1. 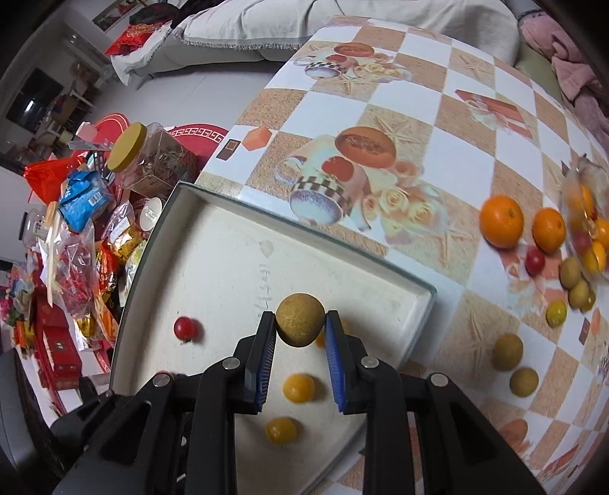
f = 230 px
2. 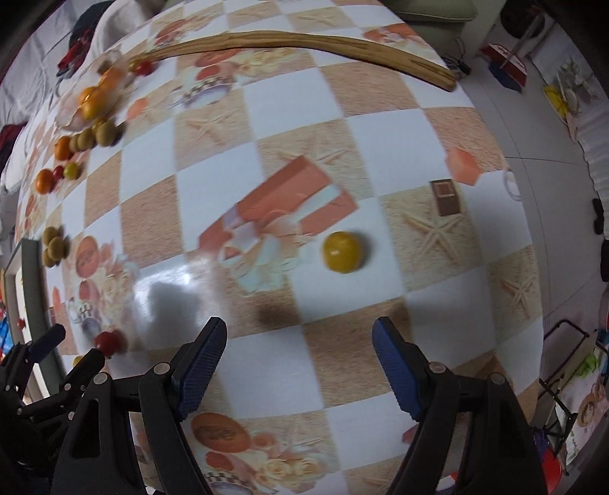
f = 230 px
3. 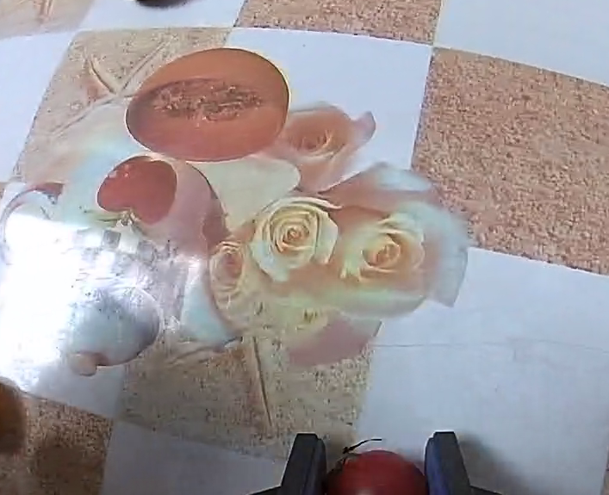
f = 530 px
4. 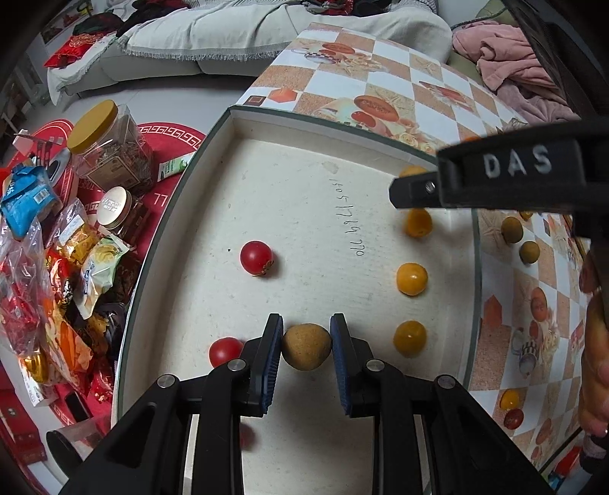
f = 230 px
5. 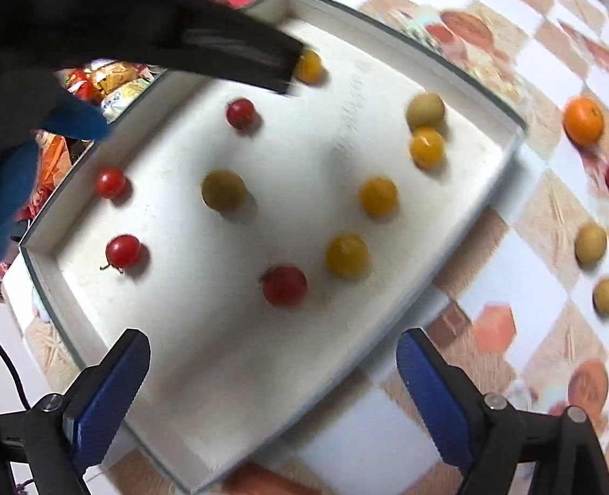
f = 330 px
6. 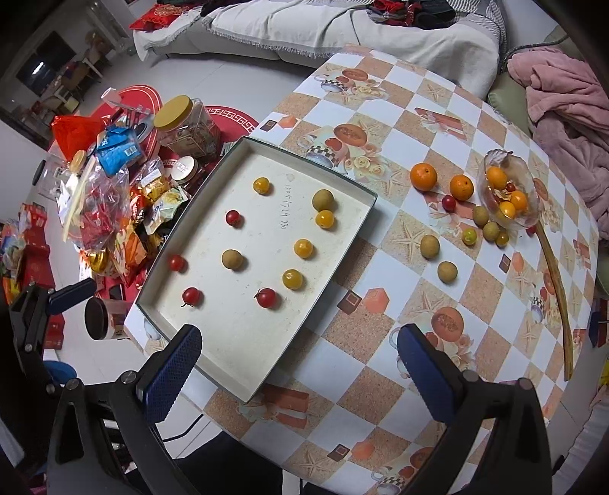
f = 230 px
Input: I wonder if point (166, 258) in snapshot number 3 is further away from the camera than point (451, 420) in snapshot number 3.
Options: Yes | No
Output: Yes
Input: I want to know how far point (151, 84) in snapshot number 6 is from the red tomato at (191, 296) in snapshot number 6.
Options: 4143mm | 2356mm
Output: 2356mm
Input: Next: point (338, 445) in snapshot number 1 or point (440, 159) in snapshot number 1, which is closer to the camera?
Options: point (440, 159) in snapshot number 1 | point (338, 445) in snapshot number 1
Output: point (338, 445) in snapshot number 1
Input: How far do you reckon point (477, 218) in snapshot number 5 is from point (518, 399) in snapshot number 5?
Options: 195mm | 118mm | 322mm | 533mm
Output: 118mm
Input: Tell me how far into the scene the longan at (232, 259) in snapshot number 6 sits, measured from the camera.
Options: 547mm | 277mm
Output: 277mm
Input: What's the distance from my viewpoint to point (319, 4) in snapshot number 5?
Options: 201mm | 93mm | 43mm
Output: 201mm
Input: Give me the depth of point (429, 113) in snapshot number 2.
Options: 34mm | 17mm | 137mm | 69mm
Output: 137mm
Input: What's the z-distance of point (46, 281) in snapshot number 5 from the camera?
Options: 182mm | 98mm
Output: 182mm
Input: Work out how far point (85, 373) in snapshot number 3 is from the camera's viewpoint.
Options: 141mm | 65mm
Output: 141mm
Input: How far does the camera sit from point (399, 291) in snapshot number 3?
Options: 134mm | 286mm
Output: 134mm
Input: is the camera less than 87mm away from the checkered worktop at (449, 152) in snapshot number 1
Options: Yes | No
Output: No
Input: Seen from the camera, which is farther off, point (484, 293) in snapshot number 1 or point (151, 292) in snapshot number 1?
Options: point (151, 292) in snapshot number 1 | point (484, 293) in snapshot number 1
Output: point (151, 292) in snapshot number 1
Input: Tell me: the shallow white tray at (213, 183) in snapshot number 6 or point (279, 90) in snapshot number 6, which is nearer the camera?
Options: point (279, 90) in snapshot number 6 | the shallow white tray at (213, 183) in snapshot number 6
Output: the shallow white tray at (213, 183) in snapshot number 6
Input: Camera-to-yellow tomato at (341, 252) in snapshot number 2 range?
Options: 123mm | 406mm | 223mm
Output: 123mm
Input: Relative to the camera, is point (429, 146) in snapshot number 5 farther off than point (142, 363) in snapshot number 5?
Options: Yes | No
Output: Yes
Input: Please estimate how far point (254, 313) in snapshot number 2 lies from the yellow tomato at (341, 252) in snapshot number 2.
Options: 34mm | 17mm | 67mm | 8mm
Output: 67mm
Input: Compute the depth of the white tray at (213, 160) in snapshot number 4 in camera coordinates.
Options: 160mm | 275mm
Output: 160mm
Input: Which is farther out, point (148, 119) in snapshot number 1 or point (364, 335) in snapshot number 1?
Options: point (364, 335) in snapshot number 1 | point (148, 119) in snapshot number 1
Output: point (148, 119) in snapshot number 1
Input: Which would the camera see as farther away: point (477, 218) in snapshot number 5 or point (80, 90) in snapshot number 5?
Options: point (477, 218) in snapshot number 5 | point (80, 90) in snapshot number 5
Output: point (80, 90) in snapshot number 5
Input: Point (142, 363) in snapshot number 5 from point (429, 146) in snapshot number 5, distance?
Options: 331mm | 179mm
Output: 179mm
